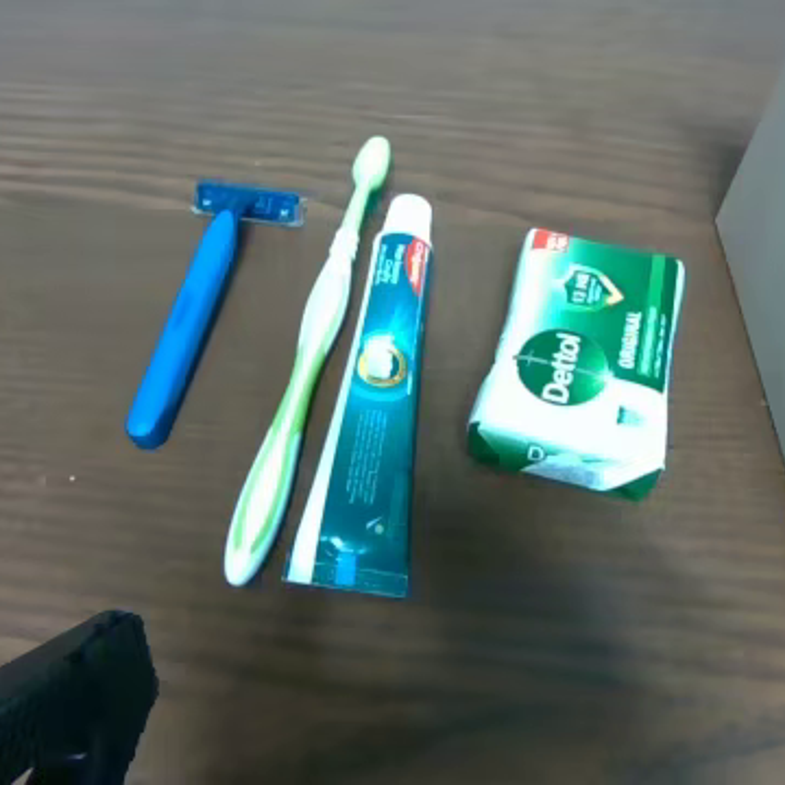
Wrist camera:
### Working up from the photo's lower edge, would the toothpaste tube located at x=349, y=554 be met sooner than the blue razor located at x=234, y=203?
yes

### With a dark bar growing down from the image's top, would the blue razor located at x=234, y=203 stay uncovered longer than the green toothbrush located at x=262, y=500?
no

